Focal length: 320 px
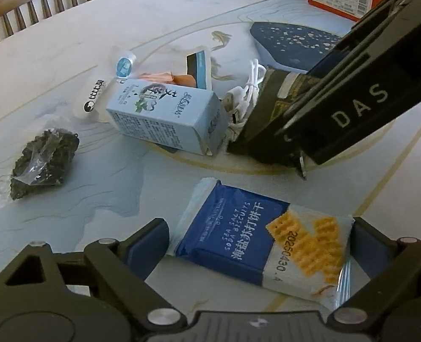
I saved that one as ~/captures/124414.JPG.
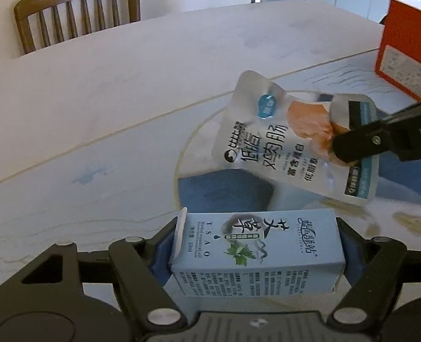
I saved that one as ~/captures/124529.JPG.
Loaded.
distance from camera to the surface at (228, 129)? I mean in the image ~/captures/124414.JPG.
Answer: In camera coordinates, the surface at (228, 129) has a depth of 8.1 inches.
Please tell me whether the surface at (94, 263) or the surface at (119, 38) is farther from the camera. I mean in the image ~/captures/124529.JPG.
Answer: Of the surface at (94, 263) and the surface at (119, 38), the more remote from the camera is the surface at (119, 38).
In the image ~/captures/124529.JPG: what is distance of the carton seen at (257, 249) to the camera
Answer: The carton seen at (257, 249) is at a depth of 4.7 inches.
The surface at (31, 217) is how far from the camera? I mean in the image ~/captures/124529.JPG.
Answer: The distance from the camera to the surface at (31, 217) comes out to 8.5 inches.
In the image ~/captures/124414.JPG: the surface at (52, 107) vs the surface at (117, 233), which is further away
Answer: In terms of distance to the camera, between the surface at (52, 107) and the surface at (117, 233) the larger belongs to the surface at (52, 107).
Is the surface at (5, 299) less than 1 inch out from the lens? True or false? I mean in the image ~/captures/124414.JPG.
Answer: False.
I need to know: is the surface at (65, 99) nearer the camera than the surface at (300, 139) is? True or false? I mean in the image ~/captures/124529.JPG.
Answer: False.
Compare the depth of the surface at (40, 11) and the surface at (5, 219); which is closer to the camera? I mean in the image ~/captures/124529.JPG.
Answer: Out of the surface at (40, 11) and the surface at (5, 219), closest to the camera is the surface at (5, 219).
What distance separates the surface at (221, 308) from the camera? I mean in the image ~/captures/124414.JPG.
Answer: The range from the camera to the surface at (221, 308) is 5.2 inches.
